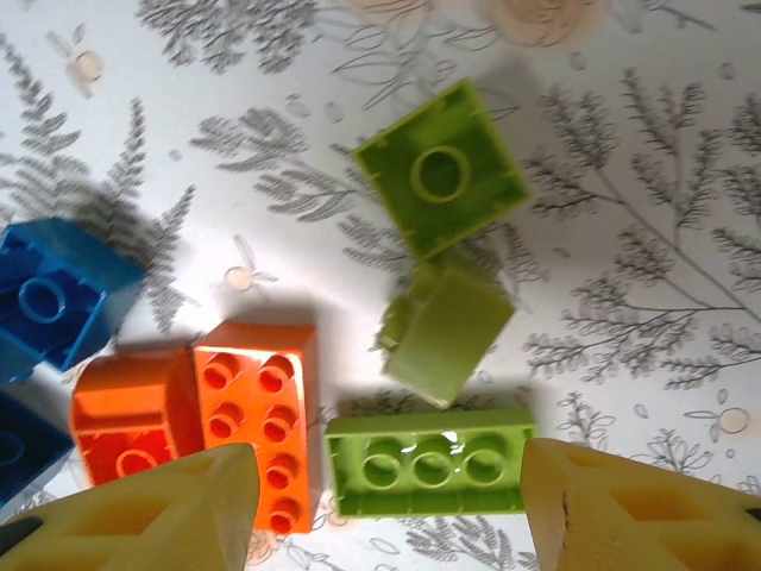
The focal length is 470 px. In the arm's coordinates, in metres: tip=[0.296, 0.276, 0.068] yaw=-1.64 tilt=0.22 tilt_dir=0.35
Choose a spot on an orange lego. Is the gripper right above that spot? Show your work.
Orange lego: pixel (255, 369)
Going straight down, the gripper lands at: (403, 357)
Error right in the picture ≈ -0.040 m
Error up in the picture ≈ 0.003 m
Picture right, in the arm's axes = (cos(yaw), sin(yaw)) = (cos(-1.64), sin(-1.64)) = (-0.069, -0.998)
Picture up, in the arm's axes = (-sin(yaw), cos(yaw)) = (0.998, -0.069)
Move = error right · picture right + error up · picture up = -0.040 · (-0.069, -0.998) + 0.003 · (0.998, -0.069) = (0.006, 0.040) m
Target = tip + move = (0.296, 0.276) + (0.006, 0.040) = (0.302, 0.316) m
Distance to move = √(0.006² + 0.040²) = 0.040 m
Lined up (within 0.02 m)? 0.040 ≥ 0.02, so no
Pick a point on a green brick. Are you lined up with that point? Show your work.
Green brick: pixel (440, 330)
Going straight down, the gripper lands at: (403, 357)
Error right in the picture ≈ 0.011 m
Error up in the picture ≈ 0.020 m
Picture right, in the arm's axes = (cos(yaw), sin(yaw)) = (cos(-1.64), sin(-1.64)) = (-0.069, -0.998)
Picture up, in the arm's axes = (-sin(yaw), cos(yaw)) = (0.998, -0.069)
Move = error right · picture right + error up · picture up = 0.011 · (-0.069, -0.998) + 0.020 · (0.998, -0.069) = (0.019, -0.012) m
Target = tip + move = (0.296, 0.276) + (0.019, -0.012) = (0.315, 0.264) m
Distance to move = √(0.019² + (-0.012)²) = 0.022 m
Lined up (within 0.02 m)? 0.022 ≥ 0.02, so no
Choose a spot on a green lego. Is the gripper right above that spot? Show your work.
Green lego: pixel (429, 463)
Going straight down, the gripper lands at: (403, 357)
Error right in the picture ≈ 0.008 m
Error up in the picture ≈ -0.033 m
Picture right, in the arm's axes = (cos(yaw), sin(yaw)) = (cos(-1.64), sin(-1.64)) = (-0.069, -0.998)
Picture up, in the arm's axes = (-sin(yaw), cos(yaw)) = (0.998, -0.069)
Move = error right · picture right + error up · picture up = 0.008 · (-0.069, -0.998) + (-0.033) · (0.998, -0.069) = (-0.033, -0.006) m
Target = tip + move = (0.296, 0.276) + (-0.033, -0.006) = (0.263, 0.270) m
Distance to move = √((-0.033)² + (-0.006)²) = 0.034 m
Lined up (within 0.02 m)? 0.034 ≥ 0.02, so no
